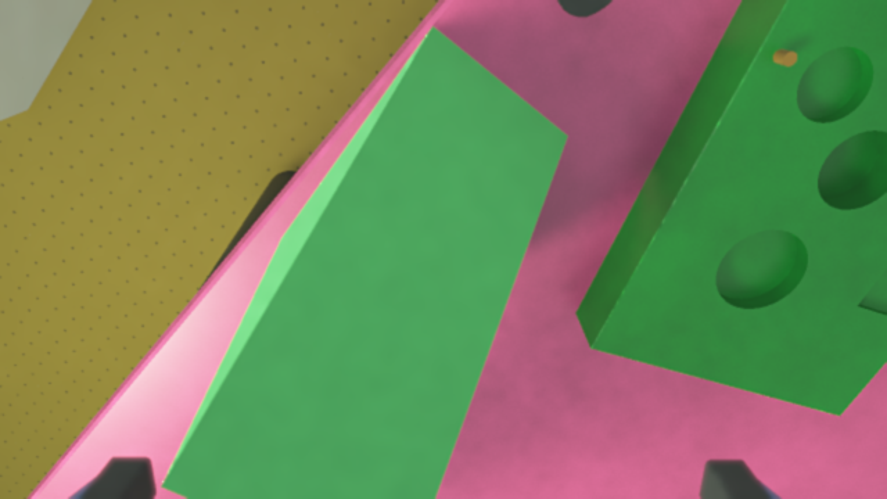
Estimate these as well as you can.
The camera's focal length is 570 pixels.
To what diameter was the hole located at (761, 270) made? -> 4 centimeters
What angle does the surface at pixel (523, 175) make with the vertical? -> 40°
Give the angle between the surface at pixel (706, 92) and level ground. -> 90°
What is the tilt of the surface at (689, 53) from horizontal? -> 0°
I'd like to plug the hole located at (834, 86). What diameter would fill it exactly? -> 3 centimeters
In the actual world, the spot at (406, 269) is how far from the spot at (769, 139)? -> 14 centimeters
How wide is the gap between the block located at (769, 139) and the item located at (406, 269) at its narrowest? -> 4 centimeters
